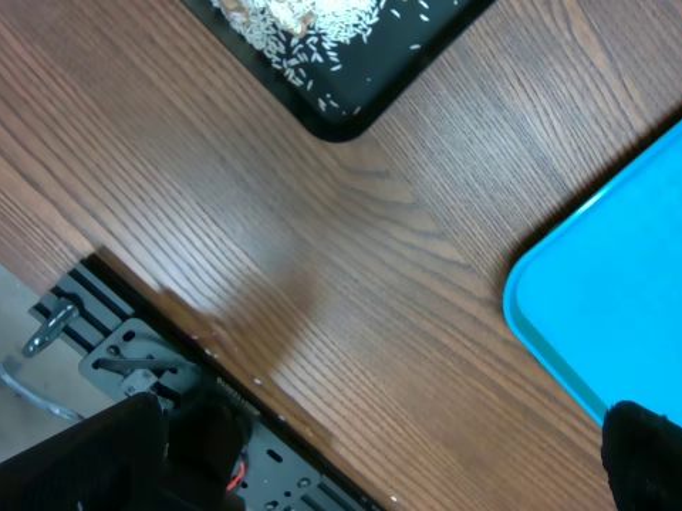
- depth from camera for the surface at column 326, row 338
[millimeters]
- About 376 mm.
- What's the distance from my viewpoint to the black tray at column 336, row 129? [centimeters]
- That's 32.0 cm.
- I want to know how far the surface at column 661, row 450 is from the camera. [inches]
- Depth: 2.8 in.
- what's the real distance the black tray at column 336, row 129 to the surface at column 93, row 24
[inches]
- Estimated: 6.7 in.
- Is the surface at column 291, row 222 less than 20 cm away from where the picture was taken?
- no
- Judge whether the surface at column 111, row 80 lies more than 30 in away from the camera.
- no
